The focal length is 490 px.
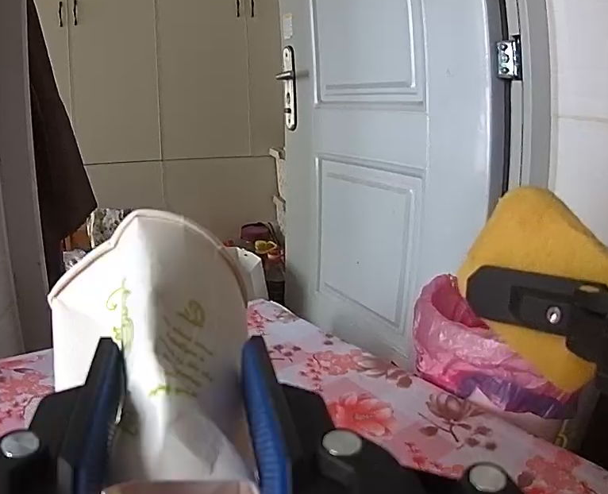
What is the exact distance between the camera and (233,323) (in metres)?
0.129

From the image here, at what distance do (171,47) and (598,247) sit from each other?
90.02 inches

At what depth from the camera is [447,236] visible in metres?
1.158

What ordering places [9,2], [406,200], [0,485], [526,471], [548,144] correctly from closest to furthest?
[0,485] < [526,471] < [9,2] < [548,144] < [406,200]

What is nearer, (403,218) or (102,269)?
(102,269)

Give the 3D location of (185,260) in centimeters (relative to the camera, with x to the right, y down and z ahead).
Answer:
(-3.2, 0.4, 13.2)

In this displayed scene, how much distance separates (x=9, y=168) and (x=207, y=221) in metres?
1.735

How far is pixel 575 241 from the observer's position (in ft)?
0.489

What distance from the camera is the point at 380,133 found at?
1315 mm

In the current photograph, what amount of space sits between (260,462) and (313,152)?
1.591 meters

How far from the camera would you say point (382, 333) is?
1.424m

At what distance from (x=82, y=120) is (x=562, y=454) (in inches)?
88.86

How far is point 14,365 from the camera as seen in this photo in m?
0.509

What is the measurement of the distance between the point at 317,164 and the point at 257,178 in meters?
0.827

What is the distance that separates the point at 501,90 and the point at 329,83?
0.645 m

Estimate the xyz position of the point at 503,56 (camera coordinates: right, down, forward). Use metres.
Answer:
(0.446, -0.388, 0.930)

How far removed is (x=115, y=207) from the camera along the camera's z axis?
2222 millimetres

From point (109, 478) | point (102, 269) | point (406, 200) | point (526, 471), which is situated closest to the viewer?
point (109, 478)

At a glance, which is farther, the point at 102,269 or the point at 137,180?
the point at 137,180

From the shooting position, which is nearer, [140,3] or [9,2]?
[9,2]

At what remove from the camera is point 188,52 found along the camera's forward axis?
2.141 meters

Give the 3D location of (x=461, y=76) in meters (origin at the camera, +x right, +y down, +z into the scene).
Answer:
(0.374, -0.373, 1.028)

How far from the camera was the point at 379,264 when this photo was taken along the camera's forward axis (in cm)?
140.3
